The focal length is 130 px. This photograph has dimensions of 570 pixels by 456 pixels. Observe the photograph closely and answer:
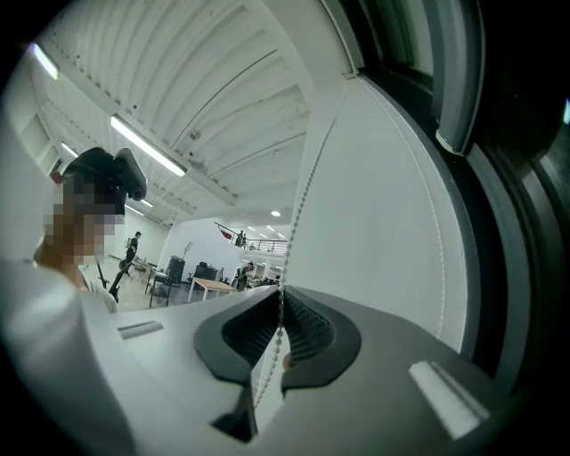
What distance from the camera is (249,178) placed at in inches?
70.30

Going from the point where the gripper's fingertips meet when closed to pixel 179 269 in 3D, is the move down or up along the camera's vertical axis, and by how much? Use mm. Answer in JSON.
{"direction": "down", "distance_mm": 1392}

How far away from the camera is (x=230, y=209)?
2.318 m

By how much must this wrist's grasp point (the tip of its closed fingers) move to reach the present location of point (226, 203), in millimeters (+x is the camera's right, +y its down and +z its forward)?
(-1022, -414, 2112)

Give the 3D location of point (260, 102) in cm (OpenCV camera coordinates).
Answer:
(-19.9, -96.0, 84.0)

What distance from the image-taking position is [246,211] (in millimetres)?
2207

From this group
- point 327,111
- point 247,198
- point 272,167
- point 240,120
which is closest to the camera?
point 327,111

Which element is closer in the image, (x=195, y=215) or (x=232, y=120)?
(x=232, y=120)

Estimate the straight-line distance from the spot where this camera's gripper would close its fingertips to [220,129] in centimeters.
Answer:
155.2

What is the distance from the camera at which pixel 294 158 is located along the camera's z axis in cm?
133.5

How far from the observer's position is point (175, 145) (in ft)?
4.264

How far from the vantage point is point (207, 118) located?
3.238 ft

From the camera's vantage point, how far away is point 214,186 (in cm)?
195.9

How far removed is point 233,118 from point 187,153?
3.085ft

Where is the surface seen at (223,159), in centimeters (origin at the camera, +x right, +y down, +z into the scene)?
(-77.2, -80.6, 150.5)

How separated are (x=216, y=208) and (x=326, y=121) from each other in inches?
104.20

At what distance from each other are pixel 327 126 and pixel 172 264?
4.810 m

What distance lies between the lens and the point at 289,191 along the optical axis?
1.763 metres

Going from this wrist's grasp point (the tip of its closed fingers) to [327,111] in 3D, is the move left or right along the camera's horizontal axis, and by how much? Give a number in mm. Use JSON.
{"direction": "right", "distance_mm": 130}

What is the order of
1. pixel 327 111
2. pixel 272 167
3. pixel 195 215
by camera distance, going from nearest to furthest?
pixel 327 111, pixel 272 167, pixel 195 215

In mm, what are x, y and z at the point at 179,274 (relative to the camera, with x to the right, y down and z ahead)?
(-3394, 1619, 3492)

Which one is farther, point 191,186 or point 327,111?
point 191,186

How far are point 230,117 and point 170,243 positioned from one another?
435.8 cm

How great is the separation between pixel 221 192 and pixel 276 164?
45.64 inches

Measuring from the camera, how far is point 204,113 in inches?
36.57

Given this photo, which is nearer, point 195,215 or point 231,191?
point 231,191

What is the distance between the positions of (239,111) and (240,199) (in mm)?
1449
